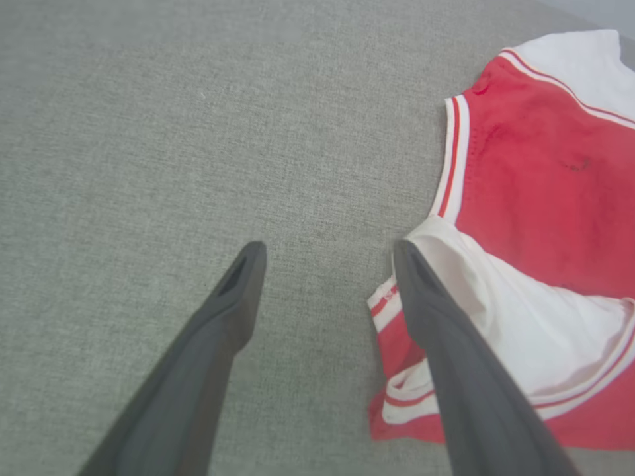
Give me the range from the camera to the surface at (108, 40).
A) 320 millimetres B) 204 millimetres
B
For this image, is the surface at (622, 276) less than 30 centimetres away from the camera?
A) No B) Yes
B
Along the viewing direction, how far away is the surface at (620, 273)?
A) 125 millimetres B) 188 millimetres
B
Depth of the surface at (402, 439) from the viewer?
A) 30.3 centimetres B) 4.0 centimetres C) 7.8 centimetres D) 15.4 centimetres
D
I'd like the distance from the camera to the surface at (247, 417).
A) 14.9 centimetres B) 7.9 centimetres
A
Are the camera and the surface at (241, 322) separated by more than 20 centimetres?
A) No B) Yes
A
